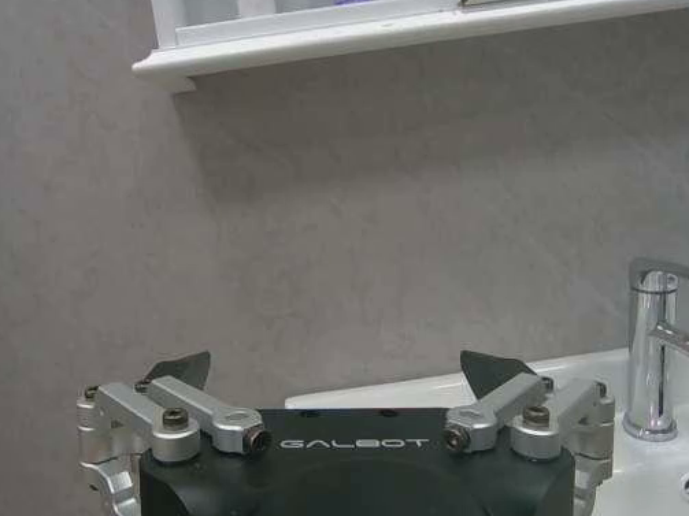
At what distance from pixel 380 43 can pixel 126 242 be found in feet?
1.155

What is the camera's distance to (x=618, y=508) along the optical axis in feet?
1.826

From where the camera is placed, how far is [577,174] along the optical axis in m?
0.626

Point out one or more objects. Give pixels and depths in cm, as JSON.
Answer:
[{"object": "tap", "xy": [663, 341], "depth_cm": 56.4}]

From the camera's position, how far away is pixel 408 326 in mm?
644

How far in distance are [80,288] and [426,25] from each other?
46.6 centimetres

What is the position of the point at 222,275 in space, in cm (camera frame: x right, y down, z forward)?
(-14.1, 2.1, 61.5)

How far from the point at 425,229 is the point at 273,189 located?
0.179 m

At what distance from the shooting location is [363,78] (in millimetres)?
587

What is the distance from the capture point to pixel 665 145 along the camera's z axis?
629 mm

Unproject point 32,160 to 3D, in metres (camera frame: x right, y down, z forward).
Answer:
(-0.348, -0.108, 0.573)

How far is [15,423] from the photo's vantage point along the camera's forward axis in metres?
0.629

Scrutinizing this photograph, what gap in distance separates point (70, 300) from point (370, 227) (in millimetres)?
357

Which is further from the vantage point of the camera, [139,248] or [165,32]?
[139,248]

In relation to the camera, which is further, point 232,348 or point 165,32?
point 232,348

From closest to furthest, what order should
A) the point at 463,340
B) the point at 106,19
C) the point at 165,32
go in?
the point at 165,32, the point at 106,19, the point at 463,340

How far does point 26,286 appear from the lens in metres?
0.599

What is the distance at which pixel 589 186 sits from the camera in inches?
24.82
